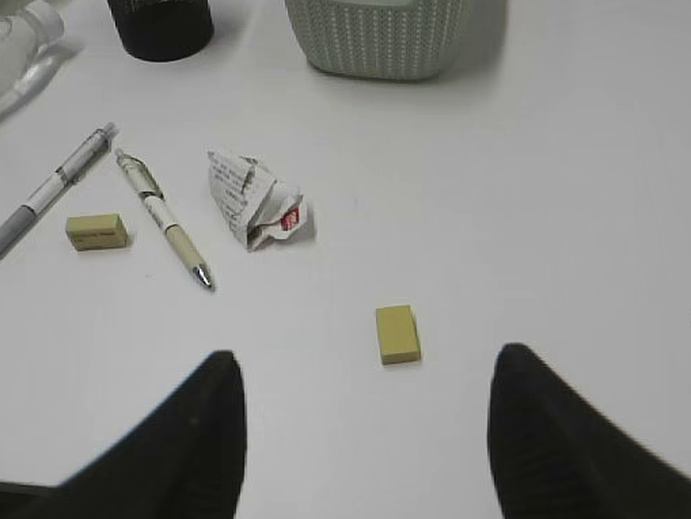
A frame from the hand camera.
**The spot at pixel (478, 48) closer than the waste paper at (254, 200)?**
Nope

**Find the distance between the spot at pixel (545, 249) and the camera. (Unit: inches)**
Around 16.5 in.

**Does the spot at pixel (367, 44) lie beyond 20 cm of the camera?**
Yep

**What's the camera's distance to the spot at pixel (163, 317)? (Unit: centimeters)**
It's about 40.4 cm away.

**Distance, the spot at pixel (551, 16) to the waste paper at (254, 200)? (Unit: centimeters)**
About 32.6 cm.

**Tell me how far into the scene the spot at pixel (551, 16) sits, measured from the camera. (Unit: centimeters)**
Depth: 57.1 cm.

